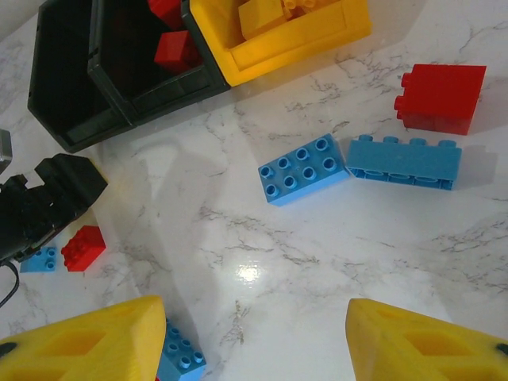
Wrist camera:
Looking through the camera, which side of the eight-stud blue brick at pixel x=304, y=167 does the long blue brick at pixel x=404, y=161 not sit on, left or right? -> left
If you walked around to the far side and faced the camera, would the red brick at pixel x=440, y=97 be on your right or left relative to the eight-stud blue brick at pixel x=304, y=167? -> left
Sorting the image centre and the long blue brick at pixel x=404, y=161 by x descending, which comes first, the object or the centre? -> the object
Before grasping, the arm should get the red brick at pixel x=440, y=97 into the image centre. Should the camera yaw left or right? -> right
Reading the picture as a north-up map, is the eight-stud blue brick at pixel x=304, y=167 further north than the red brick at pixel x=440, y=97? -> no
